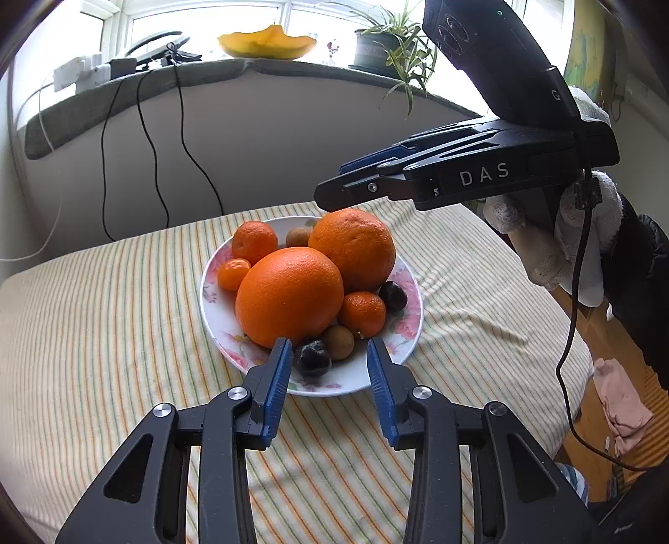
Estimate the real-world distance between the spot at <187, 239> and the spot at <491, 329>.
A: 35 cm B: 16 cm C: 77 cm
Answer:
A: 35 cm
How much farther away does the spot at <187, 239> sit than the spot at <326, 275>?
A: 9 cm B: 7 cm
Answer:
A: 9 cm
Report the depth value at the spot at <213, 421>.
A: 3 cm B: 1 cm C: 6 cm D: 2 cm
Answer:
C: 6 cm
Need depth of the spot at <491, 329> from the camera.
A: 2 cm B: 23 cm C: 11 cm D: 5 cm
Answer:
B: 23 cm
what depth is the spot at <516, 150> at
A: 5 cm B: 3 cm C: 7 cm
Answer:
C: 7 cm
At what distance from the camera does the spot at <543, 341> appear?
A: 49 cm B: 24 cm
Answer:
B: 24 cm
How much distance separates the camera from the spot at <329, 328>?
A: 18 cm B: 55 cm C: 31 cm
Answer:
A: 18 cm
